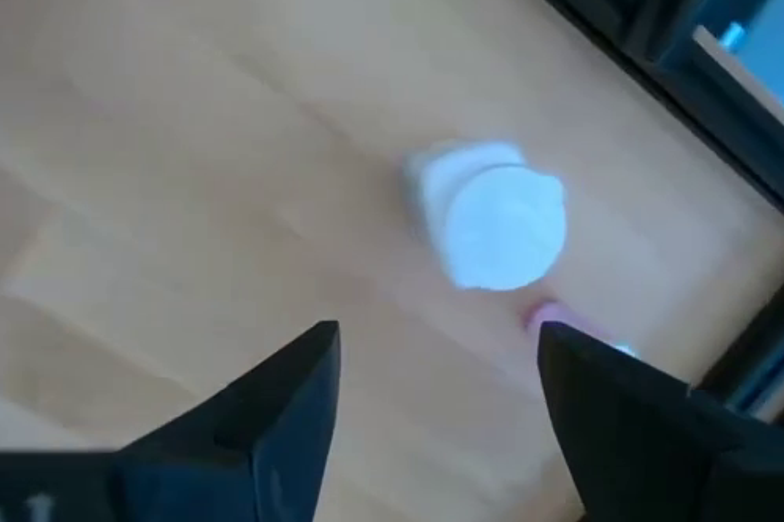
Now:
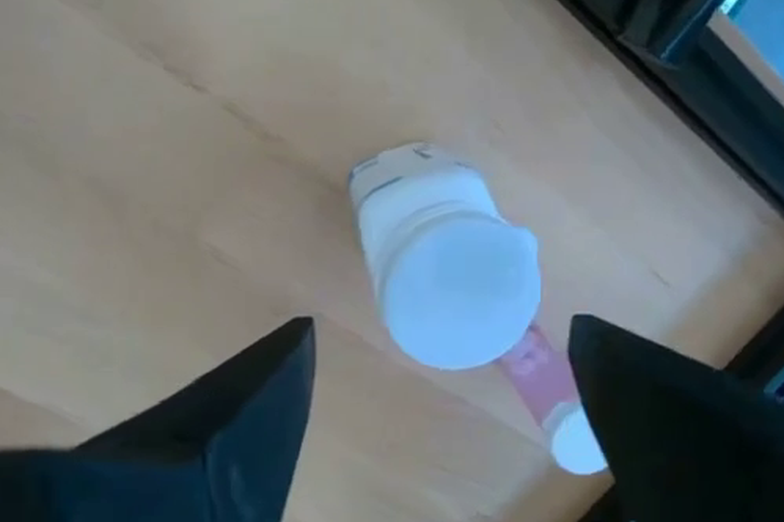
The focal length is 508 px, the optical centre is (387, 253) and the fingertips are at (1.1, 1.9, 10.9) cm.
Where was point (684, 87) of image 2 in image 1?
[678, 90]
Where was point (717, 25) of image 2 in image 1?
[702, 39]
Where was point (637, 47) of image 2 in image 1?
[636, 56]
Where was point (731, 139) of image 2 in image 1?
[722, 135]
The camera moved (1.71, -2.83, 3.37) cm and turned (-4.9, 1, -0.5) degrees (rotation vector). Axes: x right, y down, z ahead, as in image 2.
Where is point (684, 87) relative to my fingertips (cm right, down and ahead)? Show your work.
In image 1: (678, 90)
Lens distortion: small
Without the rotation = (678, 90) rotated by (4.9, -1, 0.5) degrees = (677, 45)
Parallax in y = 45 - 87 = -42 px
Pixels from centre = 45 - 253 = -208 px
Depth = (focal length * move down - pixels from centre * move ahead) / parallax = (508 * (-2.83) - (-208) * 3.37) / (-42) = (-1437.64 - (-700.96)) / (-42) = -736.68 / (-42) = 17.5 cm
Right of the camera = (x - centre x) * depth / focal length = (684 - 387) * 17.5 / 508 = 10.2 cm
Down from the camera = (y - centre y) * depth / focal length = (87 - 253) * 17.5 / 508 = -5.7 cm
From the fingertips = (right, down, depth) - fingertips = (10.2, -5.7, 17.5) - (1.1, 1.9, 10.9) = (9.1, -7.6, 6.6) cm
Between the fingers? no
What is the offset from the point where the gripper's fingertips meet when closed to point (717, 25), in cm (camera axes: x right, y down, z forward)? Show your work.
In image 1: (702, 39)
Lens distortion: small
Without the rotation = (702, 39) rotated by (4.9, -1, 0.5) degrees = (704, -9)
Parallax in y = -9 - 25 = -34 px
Pixels from centre = -9 - 253 = -262 px
Depth = (focal length * move down - pixels from centre * move ahead) / parallax = (508 * (-2.83) - (-262) * 3.37) / (-34) = (-1437.64 - (-882.94)) / (-34) = -554.7 / (-34) = 16.3 cm
Right of the camera: about 10.7 cm
Down from the camera: about -7.5 cm
From the fingertips = (right, down, depth) - fingertips = (10.7, -7.5, 16.3) - (1.1, 1.9, 10.9) = (9.6, -9.4, 5.4) cm
Between the fingers? no
